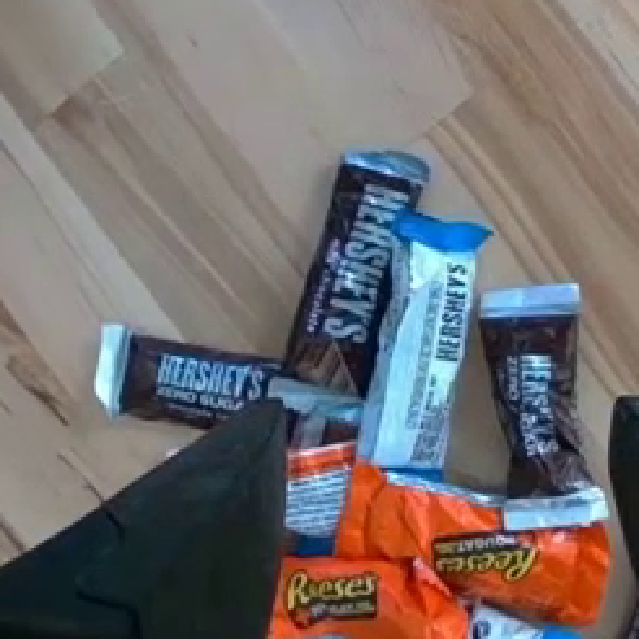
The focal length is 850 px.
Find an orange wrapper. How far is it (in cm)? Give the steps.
Location: (536, 572)
Edges: (343, 511), (606, 583)
Size in pixels = sqrt((606 - 343)**2 + (583 - 511)**2) = 273 px
Actual size ~ 8.5 cm
Distance from the camera = focal length * actual size / size in pixels = 850 * 8.5 / 273 = 26.5 cm
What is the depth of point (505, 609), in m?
0.264
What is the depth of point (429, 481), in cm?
25.9
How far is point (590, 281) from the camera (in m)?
0.273
